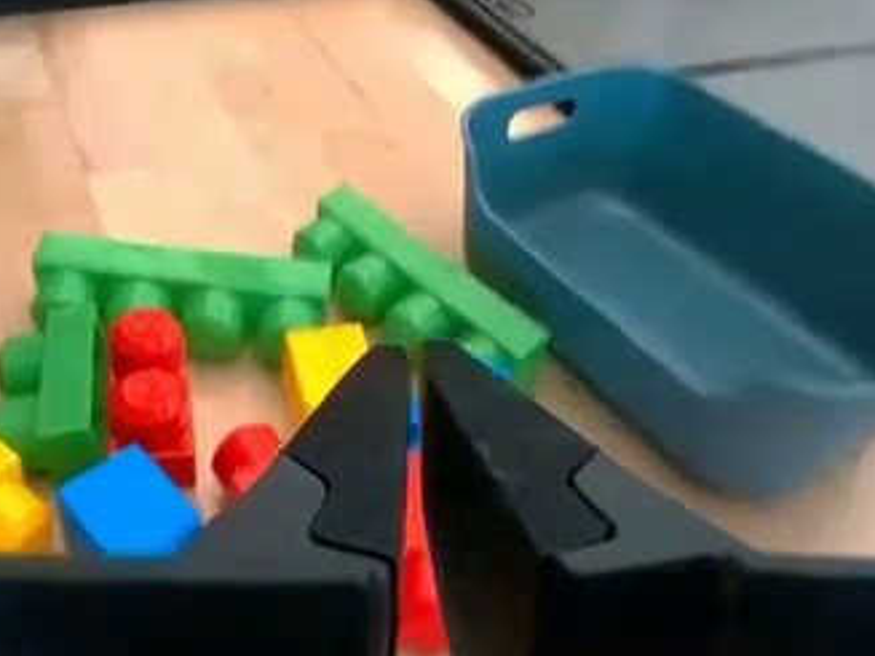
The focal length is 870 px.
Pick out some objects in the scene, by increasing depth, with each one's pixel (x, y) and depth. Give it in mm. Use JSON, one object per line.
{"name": "blue toy block", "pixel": [124, 504], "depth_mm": 275}
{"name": "red toy block", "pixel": [151, 408], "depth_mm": 299}
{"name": "red toy block", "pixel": [145, 338], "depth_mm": 324}
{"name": "green toy block", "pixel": [223, 303], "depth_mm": 357}
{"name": "green toy block", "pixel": [386, 277], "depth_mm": 379}

